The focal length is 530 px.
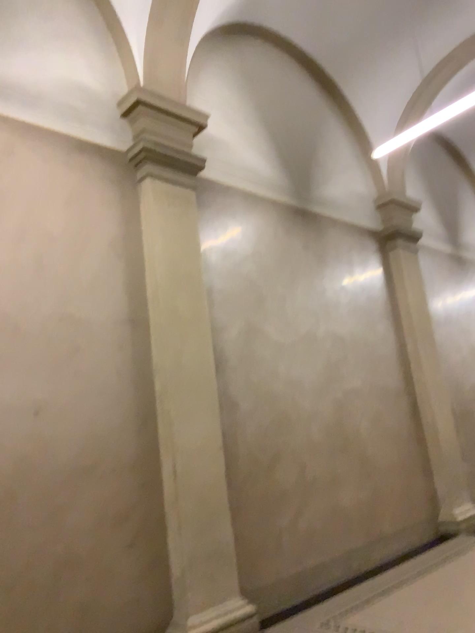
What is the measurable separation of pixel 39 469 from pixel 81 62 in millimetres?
3660

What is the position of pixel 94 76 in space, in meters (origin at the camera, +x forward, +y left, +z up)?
(5.00, 1.35, 2.22)

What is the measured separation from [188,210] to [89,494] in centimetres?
260

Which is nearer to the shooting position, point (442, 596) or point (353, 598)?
point (442, 596)

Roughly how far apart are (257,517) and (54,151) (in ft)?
12.1

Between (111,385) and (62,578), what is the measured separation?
1.38 m

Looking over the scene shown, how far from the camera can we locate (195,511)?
4207mm

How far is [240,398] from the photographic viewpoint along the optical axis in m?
4.99

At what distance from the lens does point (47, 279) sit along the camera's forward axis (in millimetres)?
4016

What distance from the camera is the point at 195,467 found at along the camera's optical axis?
4.32 metres

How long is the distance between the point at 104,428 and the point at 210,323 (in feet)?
4.43

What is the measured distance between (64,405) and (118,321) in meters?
0.85

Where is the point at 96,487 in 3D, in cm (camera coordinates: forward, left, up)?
(388, 103, -131)

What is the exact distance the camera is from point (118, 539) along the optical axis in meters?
3.89

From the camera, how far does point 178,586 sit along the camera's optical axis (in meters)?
4.01

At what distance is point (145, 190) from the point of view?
189 inches

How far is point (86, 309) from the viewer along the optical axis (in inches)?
165

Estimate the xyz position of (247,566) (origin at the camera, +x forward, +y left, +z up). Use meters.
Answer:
(4.66, -0.10, -2.28)

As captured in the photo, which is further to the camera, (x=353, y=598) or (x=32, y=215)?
(x=353, y=598)

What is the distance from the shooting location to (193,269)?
4.80 meters

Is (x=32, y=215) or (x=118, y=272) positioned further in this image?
(x=118, y=272)
